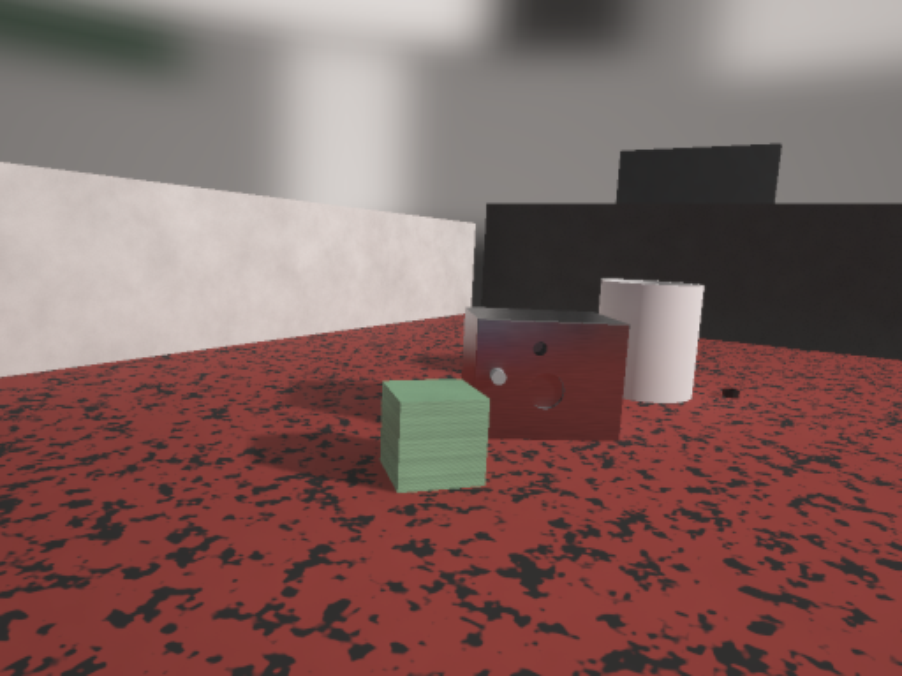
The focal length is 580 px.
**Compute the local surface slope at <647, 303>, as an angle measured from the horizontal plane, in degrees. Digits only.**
90

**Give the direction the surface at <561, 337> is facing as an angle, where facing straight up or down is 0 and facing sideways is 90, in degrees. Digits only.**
90

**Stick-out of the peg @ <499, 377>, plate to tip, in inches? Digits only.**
0.4

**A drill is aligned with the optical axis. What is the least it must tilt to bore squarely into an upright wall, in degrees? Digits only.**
9

